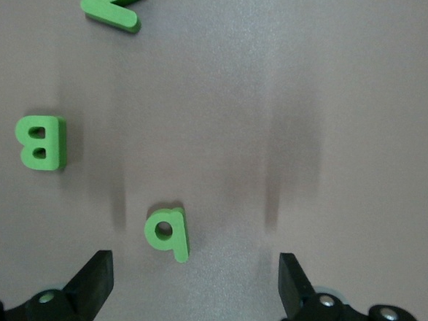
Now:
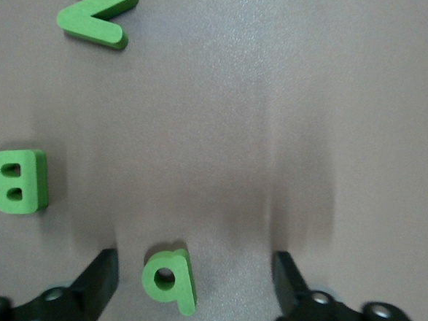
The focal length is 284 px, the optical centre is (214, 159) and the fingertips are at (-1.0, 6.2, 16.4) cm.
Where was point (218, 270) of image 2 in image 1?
[209, 227]
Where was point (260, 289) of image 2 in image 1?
[244, 244]
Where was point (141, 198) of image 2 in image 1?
[147, 162]
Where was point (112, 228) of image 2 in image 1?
[121, 187]
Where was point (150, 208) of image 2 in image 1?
[154, 171]
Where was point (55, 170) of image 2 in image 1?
[74, 135]
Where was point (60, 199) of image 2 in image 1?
[77, 160]
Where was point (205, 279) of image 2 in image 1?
[197, 233]
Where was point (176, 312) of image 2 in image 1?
[172, 260]
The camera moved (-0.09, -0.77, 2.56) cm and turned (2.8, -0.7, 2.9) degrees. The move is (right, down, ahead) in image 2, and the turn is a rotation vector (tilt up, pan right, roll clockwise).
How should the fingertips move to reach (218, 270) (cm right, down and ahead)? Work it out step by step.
Match in image 1: (209, 227)
Lens distortion: small
Without the rotation = (209, 227) rotated by (-2.8, 0.7, -2.9) degrees = (216, 242)
Disparity in y = 242 − 270 = -28 px
Pixels from centre = 242 − 159 = 83 px
Depth = (focal length × move down − pixels from centre × move ahead) / disparity = (284 × (-0.77) − 83 × 2.56) / (-28) = (-218.68 − 212.48) / (-28) = -431.16 / (-28) = 15.4 cm
Right of the camera = (x − centre x) × depth / focal length = (218 − 214) × 15.4 / 284 = 0.2 cm
Down from the camera = (y − centre y) × depth / focal length = (270 − 159) × 15.4 / 284 = 6.0 cm
From the fingertips = (right, down, depth) − fingertips = (0.2, 6.0, 15.4) − (-1.0, 6.2, 16.4) = (1.2, -0.2, -1.0) cm
Would the fingertips close on that exact spot? yes
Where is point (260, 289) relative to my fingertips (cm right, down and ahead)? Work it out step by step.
Match in image 1: (244, 244)
Lens distortion: small
Without the rotation = (244, 244) rotated by (-2.8, 0.7, -2.9) degrees = (253, 258)
Disparity in y = 258 − 289 = -31 px
Pixels from centre = 258 − 159 = 99 px
Depth = (focal length × move down − pixels from centre × move ahead) / disparity = (284 × (-0.77) − 99 × 2.56) / (-31) = (-218.68 − 253.44) / (-31) = -472.12 / (-31) = 15.2 cm
Right of the camera = (x − centre x) × depth / focal length = (260 − 214) × 15.2 / 284 = 2.5 cm
Down from the camera = (y − centre y) × depth / focal length = (289 − 159) × 15.2 / 284 = 7.0 cm
From the fingertips = (right, down, depth) − fingertips = (2.5, 7.0, 15.2) − (-1.0, 6.2, 16.4) = (3.5, 0.8, -1.2) cm
Would the fingertips close on that exact spot? maybe
